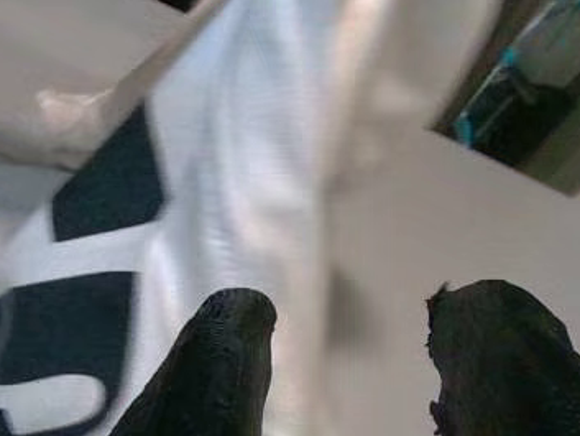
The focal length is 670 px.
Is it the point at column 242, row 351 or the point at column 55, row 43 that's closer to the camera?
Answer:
The point at column 242, row 351 is closer to the camera.
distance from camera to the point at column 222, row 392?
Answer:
It's 7.1 cm away.
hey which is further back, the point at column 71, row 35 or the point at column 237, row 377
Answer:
The point at column 71, row 35 is the farther one.
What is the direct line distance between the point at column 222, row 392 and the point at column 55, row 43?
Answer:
approx 35.8 cm
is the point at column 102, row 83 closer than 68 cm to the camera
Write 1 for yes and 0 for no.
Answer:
1
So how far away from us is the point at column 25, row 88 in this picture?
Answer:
Close to 34.5 cm.
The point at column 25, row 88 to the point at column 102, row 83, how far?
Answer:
Somewhere around 4.7 cm.
